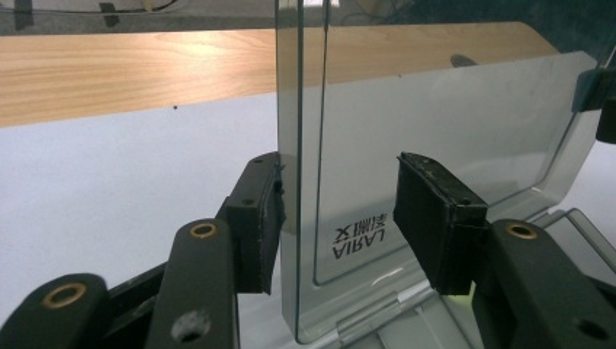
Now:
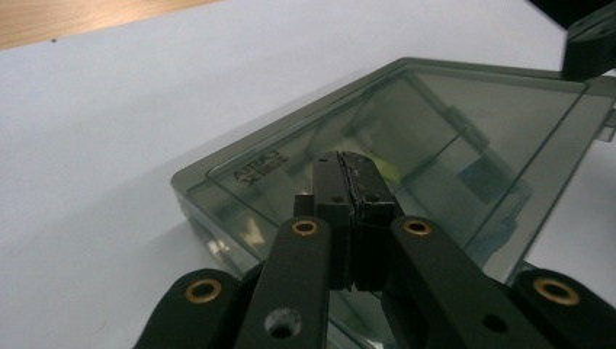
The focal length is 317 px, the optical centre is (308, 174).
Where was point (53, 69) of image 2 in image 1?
[168, 139]
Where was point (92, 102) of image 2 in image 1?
[200, 185]
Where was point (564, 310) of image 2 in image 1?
on the gripper
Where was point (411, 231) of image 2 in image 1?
on the gripper
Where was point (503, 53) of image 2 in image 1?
out of view
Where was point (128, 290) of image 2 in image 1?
out of view
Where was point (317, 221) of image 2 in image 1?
on the gripper
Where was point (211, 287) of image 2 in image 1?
on the gripper
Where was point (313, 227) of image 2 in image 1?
on the gripper
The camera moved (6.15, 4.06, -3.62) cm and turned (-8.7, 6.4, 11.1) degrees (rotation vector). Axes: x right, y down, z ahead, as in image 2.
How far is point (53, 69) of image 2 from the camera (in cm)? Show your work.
In image 1: (168, 139)
Lens distortion: small
Without the rotation = (168, 139) rotated by (8.7, -6.4, -11.1) degrees = (110, 120)
Parallax in x = 110 - 53 = 57 px
Pixels from centre = 110 - 308 = -198 px
Depth = (focal length * move right - pixels from centre * move ahead) / parallax = (317 * 6.15 - (-198) * (-3.62)) / 57 = (1949.55 - 716.76) / 57 = 1232.79 / 57 = 21.6 cm
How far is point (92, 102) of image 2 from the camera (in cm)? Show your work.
In image 1: (200, 185)
Lens distortion: small
Without the rotation = (200, 185) rotated by (8.7, -6.4, -11.1) degrees = (158, 162)
Parallax in x = 158 - 92 = 66 px
Pixels from centre = 158 - 308 = -150 px
Depth = (focal length * move right - pixels from centre * move ahead) / parallax = (317 * 6.15 - (-150) * (-3.62)) / 66 = (1949.55 - 543) / 66 = 1406.55 / 66 = 21.3 cm
